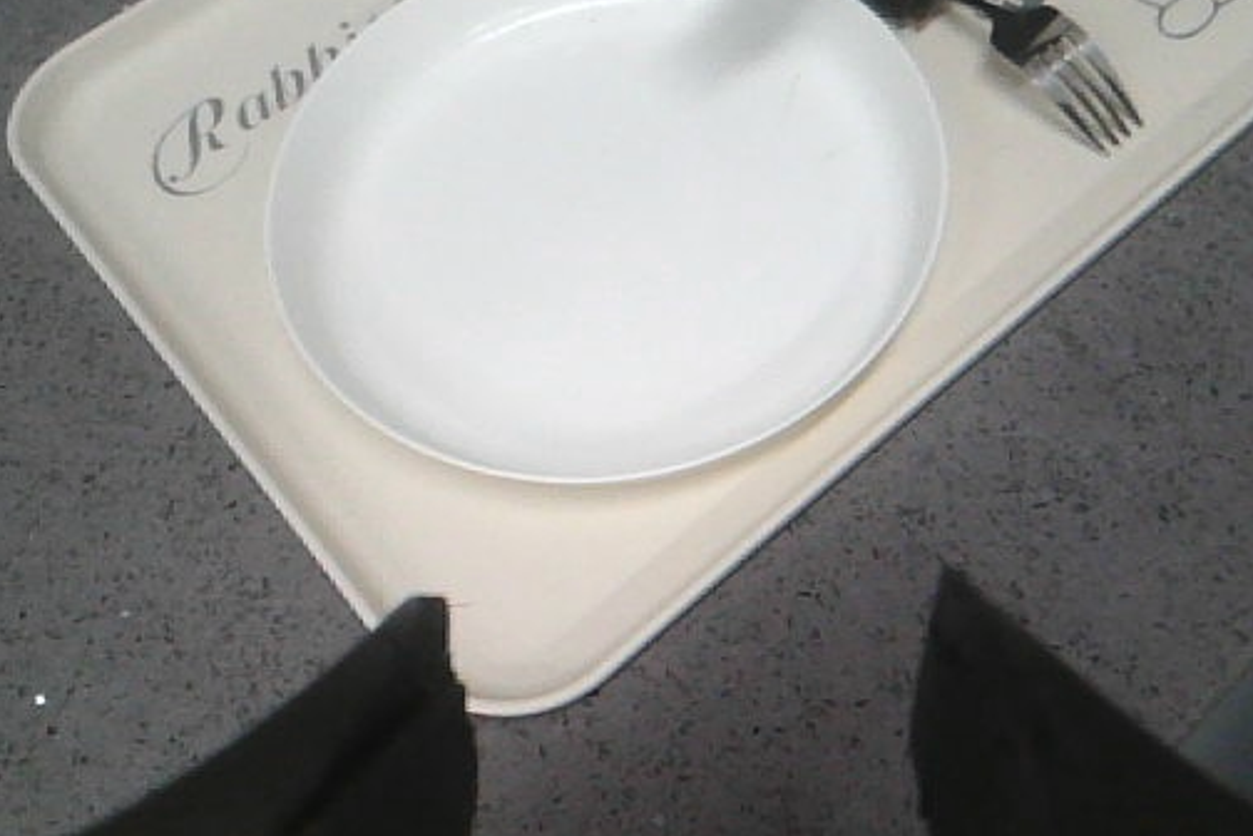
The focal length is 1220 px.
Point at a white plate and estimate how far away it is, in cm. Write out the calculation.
Location: (610, 197)
Edge pixels: (279, 289), (938, 124)
Apparent size = sqrt((938 - 279)**2 + (289 - 124)**2) = 679 px
True size ~ 18.2 cm
Depth = focal length * true size / apparent size = 1220 * 18.2 / 679 = 32.7 cm
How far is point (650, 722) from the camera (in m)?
0.280
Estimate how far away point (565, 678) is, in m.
0.285
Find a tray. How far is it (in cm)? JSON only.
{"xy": [145, 130], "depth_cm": 37.7}
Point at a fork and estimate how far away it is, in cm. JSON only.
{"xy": [1035, 38], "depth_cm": 34.4}
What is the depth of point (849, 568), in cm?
29.4
